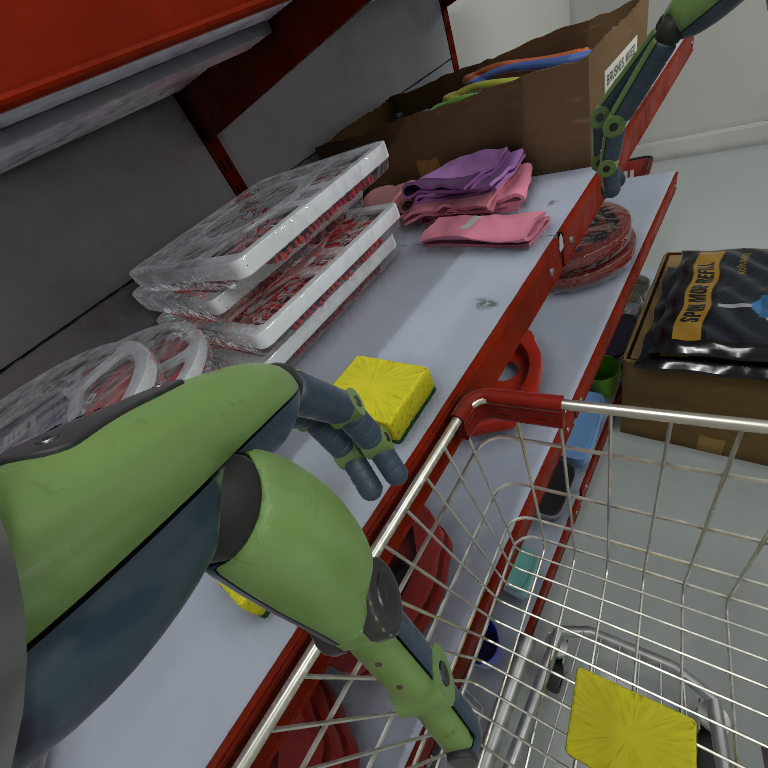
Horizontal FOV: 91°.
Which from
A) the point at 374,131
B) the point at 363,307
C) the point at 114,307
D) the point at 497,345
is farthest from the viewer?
the point at 374,131

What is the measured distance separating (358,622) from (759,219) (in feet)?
6.778

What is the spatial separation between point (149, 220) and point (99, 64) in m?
0.549

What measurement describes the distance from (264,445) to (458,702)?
0.110m

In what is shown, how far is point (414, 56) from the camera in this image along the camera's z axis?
1.034 meters

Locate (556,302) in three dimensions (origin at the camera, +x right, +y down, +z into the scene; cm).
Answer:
(39.8, -18.8, 86.1)

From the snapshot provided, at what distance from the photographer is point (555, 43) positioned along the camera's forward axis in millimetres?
697

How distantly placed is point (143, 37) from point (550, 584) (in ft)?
3.216

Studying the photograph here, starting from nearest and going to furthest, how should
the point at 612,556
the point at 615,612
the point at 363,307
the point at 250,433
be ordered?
the point at 250,433 → the point at 363,307 → the point at 615,612 → the point at 612,556

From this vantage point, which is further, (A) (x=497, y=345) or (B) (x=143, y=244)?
(B) (x=143, y=244)

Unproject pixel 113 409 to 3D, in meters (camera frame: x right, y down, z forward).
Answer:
(-0.053, 0.005, 0.073)

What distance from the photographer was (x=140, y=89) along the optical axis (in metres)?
0.378

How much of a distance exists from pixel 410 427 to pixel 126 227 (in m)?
0.618

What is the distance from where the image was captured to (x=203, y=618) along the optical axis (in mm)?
278

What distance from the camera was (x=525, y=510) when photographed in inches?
22.16

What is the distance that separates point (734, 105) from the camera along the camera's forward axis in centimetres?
171.4

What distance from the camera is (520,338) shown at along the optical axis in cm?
42.2

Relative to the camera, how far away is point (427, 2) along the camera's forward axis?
1033 mm

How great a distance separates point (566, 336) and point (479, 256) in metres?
0.387

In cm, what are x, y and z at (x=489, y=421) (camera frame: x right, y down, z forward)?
(18.4, 6.5, 65.2)

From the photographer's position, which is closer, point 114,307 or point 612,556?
point 114,307

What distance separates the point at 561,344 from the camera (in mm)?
766

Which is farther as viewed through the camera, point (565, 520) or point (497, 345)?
point (565, 520)
